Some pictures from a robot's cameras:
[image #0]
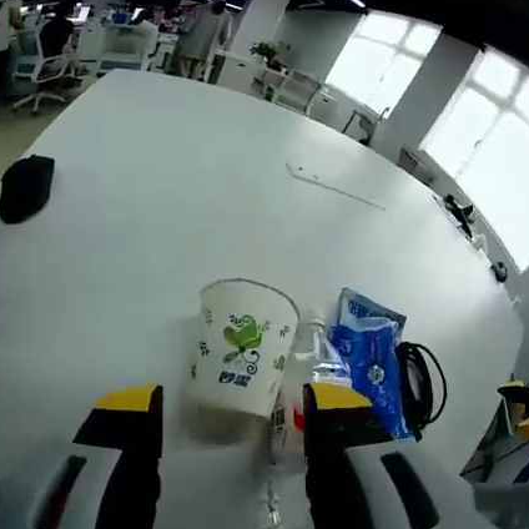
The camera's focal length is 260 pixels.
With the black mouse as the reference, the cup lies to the right in the picture.
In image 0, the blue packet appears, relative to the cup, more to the right.
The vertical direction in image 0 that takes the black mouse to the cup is down.
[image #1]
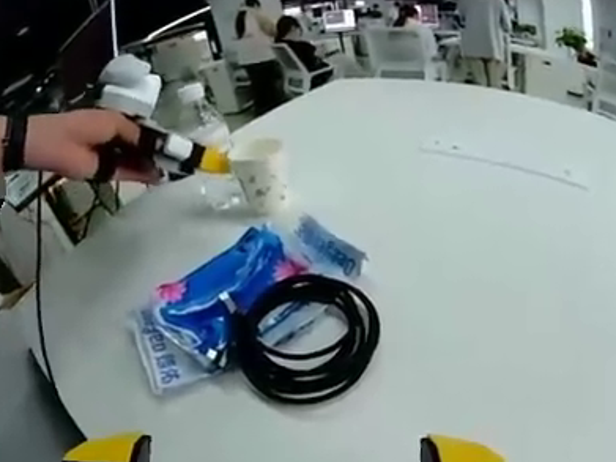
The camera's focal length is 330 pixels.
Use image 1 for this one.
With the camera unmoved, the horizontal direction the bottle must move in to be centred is right.
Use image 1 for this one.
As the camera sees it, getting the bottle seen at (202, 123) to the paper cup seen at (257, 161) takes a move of 0.07 m to the right, 0.06 m down and 0.02 m back.
